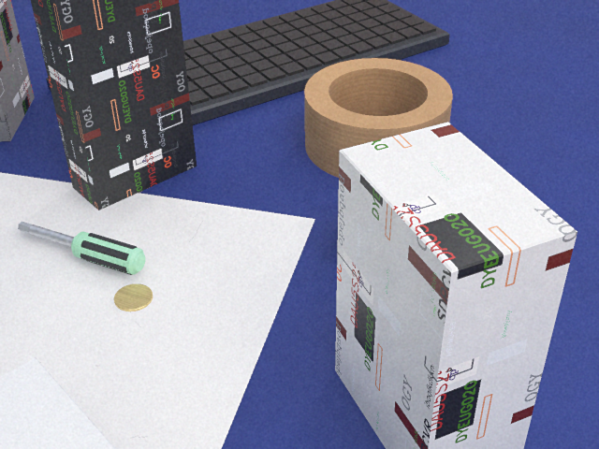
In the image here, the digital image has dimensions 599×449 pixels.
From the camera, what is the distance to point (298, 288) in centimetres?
51.6

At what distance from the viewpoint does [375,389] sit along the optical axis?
40.8 centimetres

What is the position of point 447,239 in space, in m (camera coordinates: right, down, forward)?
(0.058, 0.006, 0.316)

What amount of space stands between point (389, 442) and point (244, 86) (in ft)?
1.242

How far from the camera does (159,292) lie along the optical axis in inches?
20.25

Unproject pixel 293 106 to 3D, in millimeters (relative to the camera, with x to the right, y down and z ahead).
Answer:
(-5, -103, 702)

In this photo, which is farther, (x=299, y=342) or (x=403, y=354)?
(x=299, y=342)

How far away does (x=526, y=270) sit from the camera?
1.053 feet

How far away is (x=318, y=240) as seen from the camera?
0.554 meters

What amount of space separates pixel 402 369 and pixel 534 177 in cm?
29.4

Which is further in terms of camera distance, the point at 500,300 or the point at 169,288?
the point at 169,288

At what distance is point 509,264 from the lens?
0.314 m

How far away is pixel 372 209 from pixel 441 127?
6.1 cm

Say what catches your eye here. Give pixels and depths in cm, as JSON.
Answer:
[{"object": "screwdriver", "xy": [94, 248], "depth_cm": 52.4}, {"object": "coin", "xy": [133, 297], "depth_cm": 50.8}]

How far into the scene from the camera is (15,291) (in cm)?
51.7

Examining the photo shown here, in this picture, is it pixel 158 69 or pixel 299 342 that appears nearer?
pixel 299 342

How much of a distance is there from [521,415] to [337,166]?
27.2 cm

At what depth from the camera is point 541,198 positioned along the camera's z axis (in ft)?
1.933
